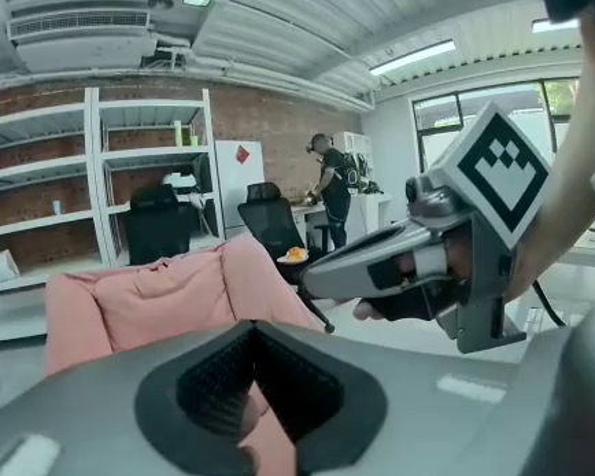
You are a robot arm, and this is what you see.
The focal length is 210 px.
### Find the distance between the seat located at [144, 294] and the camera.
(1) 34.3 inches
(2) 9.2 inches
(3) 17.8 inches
3

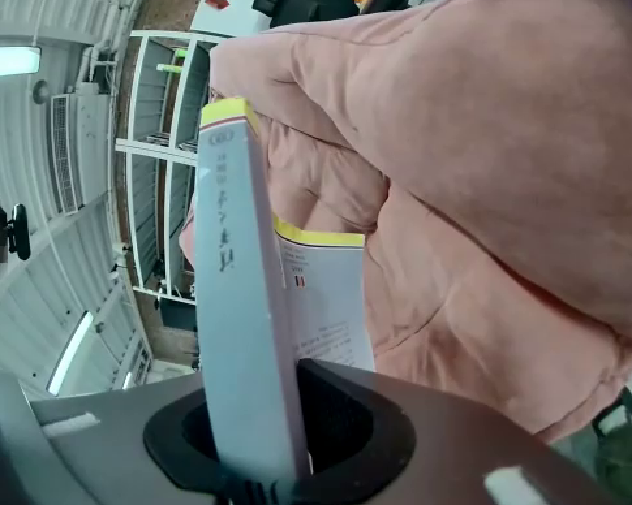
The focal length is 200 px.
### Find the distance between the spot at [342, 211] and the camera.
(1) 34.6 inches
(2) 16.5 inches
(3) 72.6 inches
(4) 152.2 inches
2

